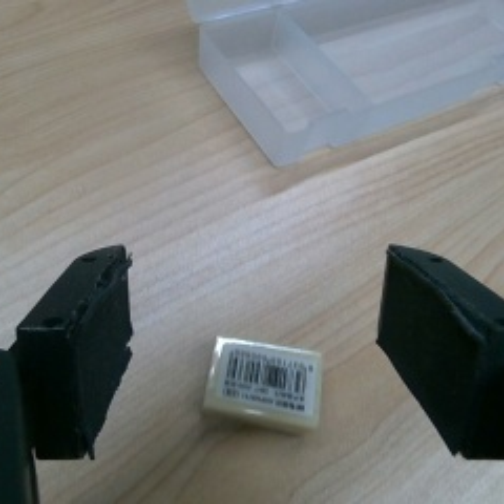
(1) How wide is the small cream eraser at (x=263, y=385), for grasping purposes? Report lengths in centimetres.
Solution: That'd be about 2.1 cm.
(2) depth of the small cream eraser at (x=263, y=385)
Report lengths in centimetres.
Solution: Roughly 12.7 cm.
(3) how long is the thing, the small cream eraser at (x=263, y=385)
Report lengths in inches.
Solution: I'd say 1.3 in.
